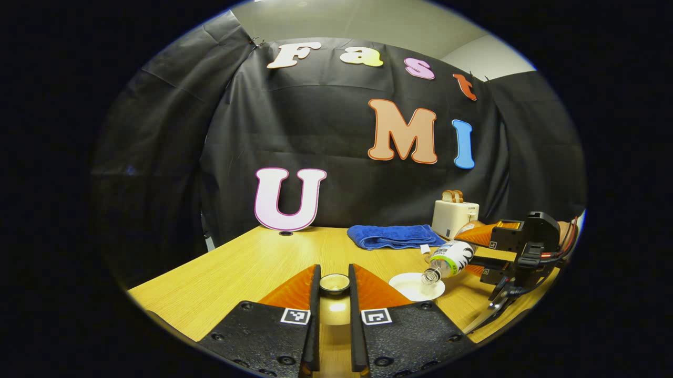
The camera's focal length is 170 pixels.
[INFO] camera depth of point x=352, y=249: 497 millimetres
[INFO] nearer item, point x=236, y=203 vs point x=359, y=307: point x=359, y=307
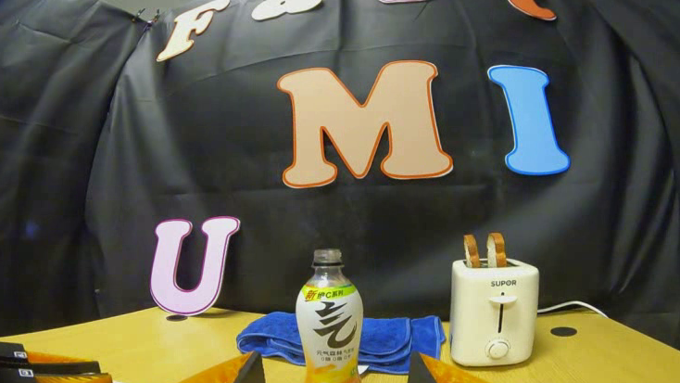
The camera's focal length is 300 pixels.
[INFO] camera depth of point x=364, y=57: 659 millimetres
[INFO] nearer item, point x=196, y=350 vs point x=333, y=112: point x=196, y=350
